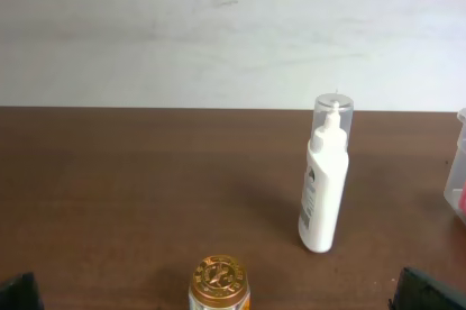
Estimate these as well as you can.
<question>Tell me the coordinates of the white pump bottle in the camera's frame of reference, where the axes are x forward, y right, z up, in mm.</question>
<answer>(296, 83, -13)</answer>
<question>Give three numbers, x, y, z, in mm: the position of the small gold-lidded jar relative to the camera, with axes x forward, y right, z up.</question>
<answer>(246, -2, -92)</answer>
